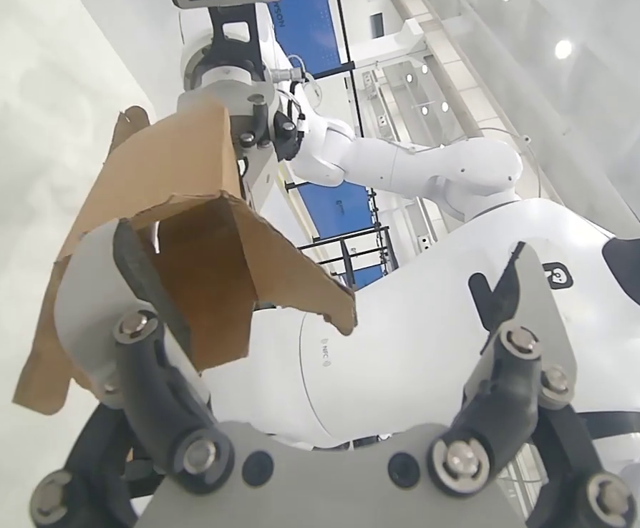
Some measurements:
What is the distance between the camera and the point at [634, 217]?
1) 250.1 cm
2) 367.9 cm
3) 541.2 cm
2)

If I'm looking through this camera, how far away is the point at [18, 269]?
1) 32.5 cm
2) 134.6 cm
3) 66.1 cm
1)

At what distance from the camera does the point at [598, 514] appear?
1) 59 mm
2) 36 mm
1)

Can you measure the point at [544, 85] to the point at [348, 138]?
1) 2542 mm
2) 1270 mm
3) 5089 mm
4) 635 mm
3)

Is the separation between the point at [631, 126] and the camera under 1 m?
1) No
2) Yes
1)

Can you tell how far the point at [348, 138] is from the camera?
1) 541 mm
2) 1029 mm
1)

